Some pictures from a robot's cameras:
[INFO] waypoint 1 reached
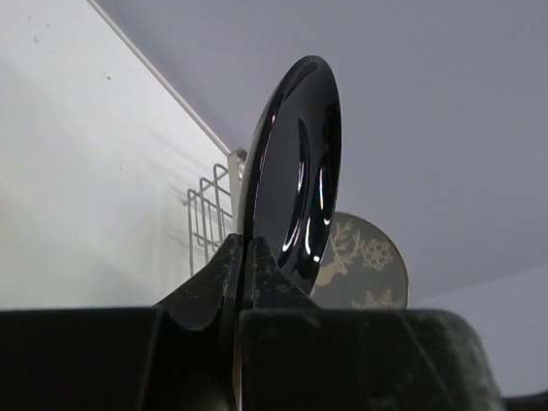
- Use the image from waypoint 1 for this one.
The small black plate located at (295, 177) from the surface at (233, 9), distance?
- 0.415 m
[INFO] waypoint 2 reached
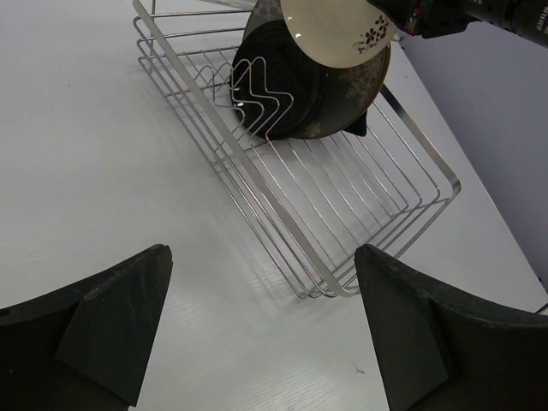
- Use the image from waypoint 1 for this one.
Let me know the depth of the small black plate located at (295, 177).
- 0.201 m
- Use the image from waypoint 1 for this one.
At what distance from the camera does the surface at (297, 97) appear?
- 0.175 m
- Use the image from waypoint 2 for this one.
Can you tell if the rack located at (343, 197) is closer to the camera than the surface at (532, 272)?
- yep
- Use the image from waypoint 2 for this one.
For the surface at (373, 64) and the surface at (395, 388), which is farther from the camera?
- the surface at (373, 64)
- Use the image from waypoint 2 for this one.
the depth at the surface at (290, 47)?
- 0.418 m
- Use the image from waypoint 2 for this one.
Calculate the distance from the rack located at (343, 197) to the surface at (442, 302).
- 0.442 m
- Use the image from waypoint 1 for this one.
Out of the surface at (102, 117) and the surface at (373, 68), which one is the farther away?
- the surface at (373, 68)
